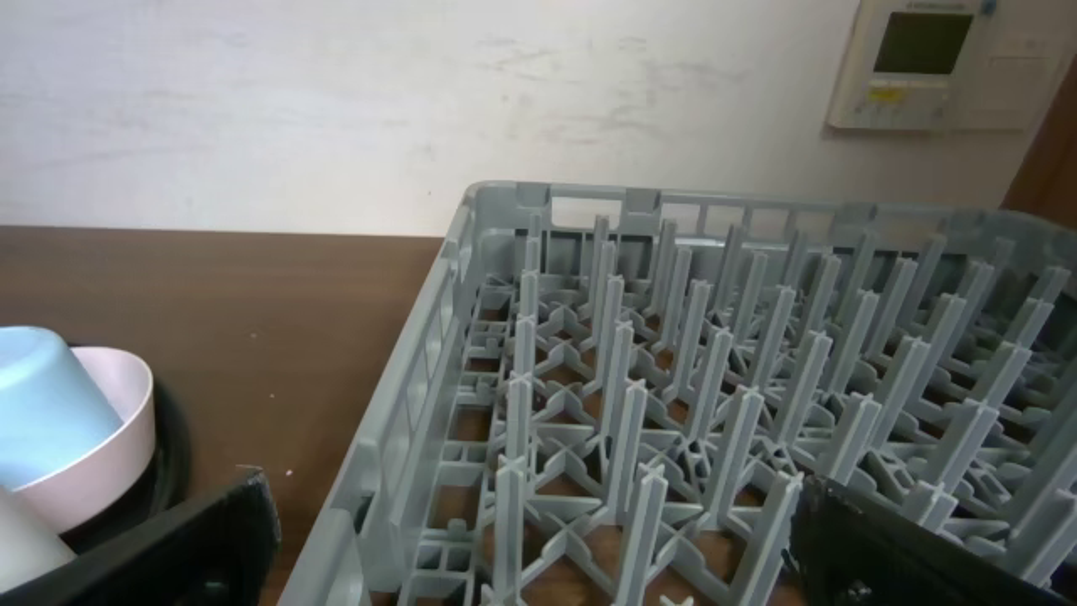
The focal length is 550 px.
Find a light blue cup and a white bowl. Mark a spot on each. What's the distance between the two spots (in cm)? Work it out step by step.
Light blue cup: at (58, 414), depth ~ 26.0 cm
White bowl: at (69, 495), depth ~ 26.1 cm
Gap across the image ~ 3.9 cm
Depth gap = 26.1 - 26.0 = 0.1 cm
Straight-line distance = sqrt(gap across the image**2 + depth gap**2) = sqrt(3.9**2 + 0.1**2) = 3.9 cm
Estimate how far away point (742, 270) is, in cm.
47.4
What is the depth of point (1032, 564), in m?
0.25
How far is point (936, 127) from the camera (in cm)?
57.7
